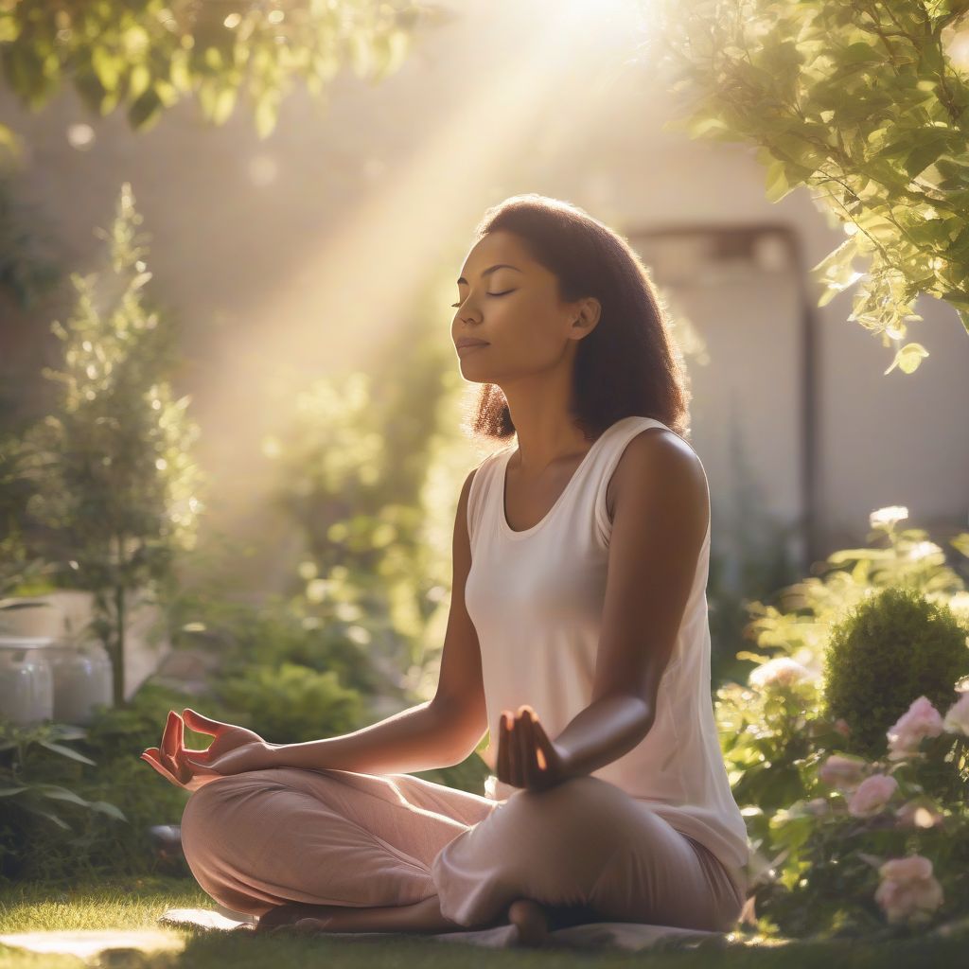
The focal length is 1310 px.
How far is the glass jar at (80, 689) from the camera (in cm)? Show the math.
Edge pixels: (80, 643), (80, 725)
Physical size ≈ 30.4 cm
Apparent size = 725 − 643 = 82 px
Distance = focal length × physical size ÷ apparent size = 1310 × 30.4 ÷ 82 = 485.7 cm
